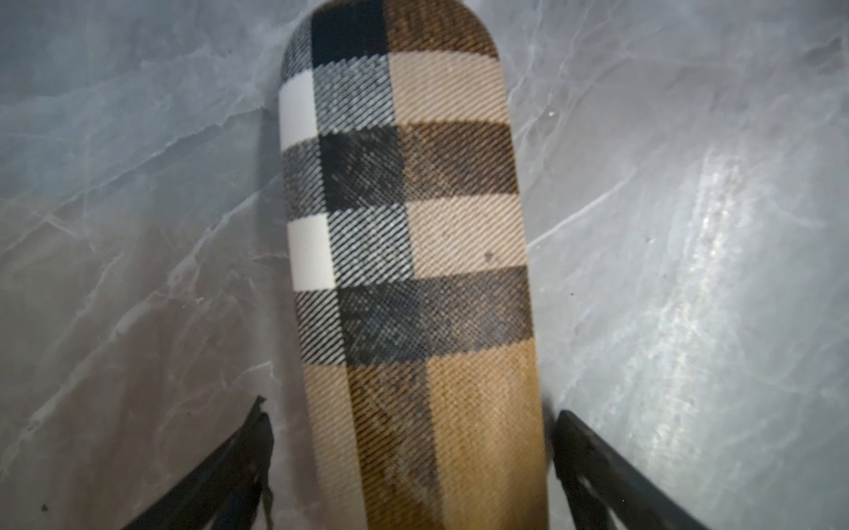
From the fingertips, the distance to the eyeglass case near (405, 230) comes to 6 cm.
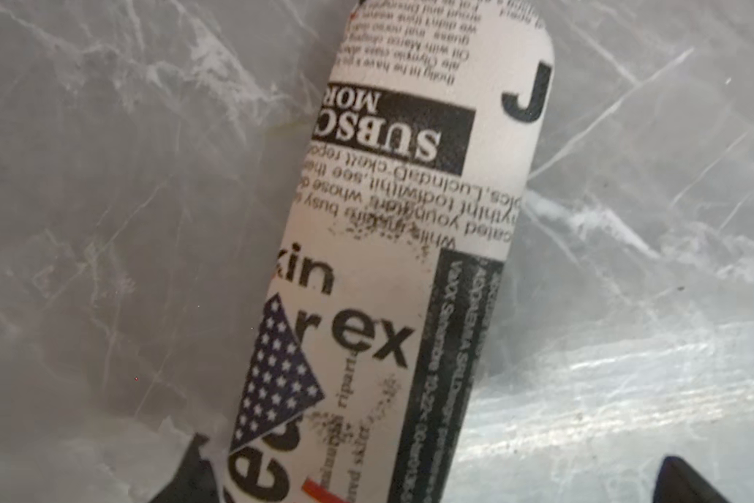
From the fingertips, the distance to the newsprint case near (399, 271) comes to 4 cm.
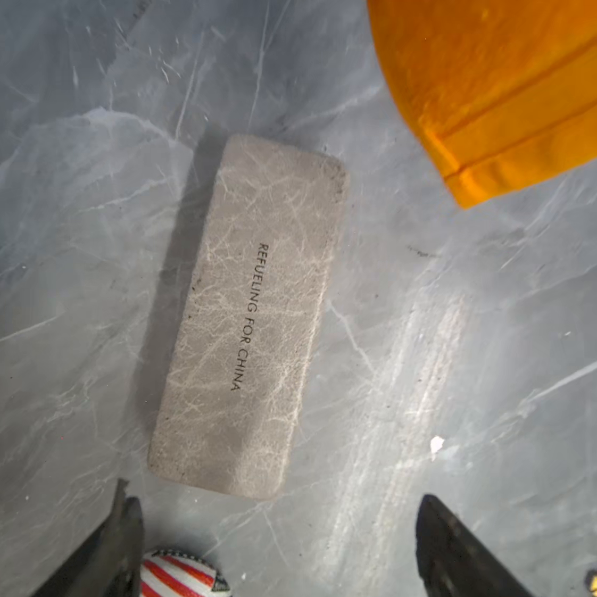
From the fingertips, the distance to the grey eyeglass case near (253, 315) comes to 9 cm.
